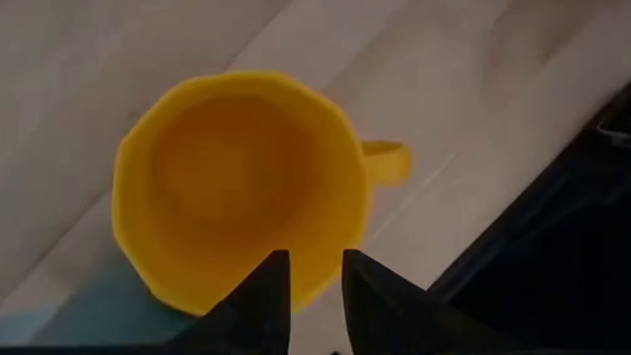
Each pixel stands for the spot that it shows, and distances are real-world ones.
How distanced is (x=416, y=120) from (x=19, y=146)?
0.222 metres

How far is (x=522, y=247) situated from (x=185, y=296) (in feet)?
0.811

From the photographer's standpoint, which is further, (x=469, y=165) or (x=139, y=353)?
(x=469, y=165)

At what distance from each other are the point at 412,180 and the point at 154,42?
0.174 meters

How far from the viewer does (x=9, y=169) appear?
7.64 inches

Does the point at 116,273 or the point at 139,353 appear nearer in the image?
the point at 139,353

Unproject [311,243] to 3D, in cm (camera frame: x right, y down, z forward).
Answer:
(-0.2, 2.6, 16.1)

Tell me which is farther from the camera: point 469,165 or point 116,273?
point 469,165

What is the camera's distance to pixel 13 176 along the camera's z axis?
0.641 ft

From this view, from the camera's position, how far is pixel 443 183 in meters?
0.279

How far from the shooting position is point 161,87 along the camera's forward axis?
20.9 cm

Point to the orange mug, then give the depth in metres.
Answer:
[237, 190], 0.225 metres

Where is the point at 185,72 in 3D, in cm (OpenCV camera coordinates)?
(-6.8, -5.5, 21.1)

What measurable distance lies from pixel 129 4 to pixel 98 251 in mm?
131

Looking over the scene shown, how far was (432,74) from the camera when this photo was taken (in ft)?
0.846

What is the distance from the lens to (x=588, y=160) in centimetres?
28.5

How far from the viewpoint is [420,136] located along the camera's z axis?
0.265 m

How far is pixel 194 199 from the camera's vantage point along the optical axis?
22.0cm
